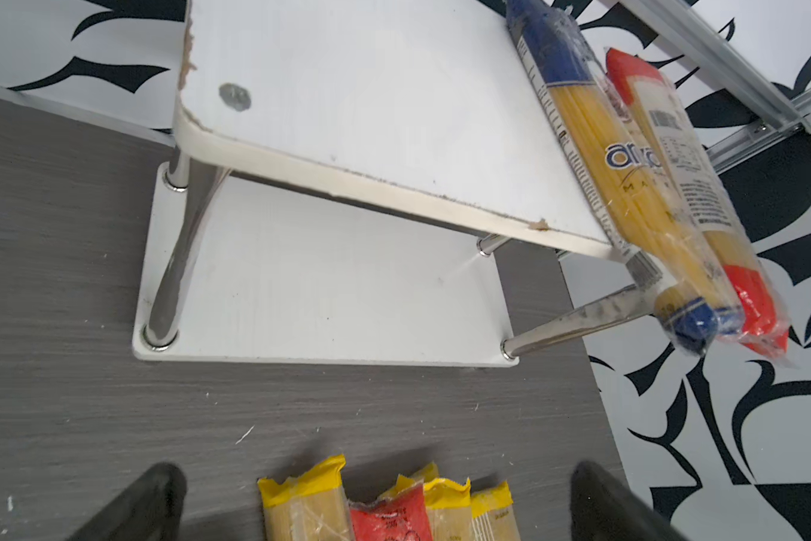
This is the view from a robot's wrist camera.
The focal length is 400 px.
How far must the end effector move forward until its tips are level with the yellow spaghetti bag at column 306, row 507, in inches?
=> Close to 7.3 in.
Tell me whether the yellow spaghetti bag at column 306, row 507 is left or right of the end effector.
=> The answer is left.
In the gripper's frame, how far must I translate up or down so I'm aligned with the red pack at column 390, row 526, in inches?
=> Move the gripper 12.6 in down.
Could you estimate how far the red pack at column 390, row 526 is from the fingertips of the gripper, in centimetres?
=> It measures 37.1 cm.
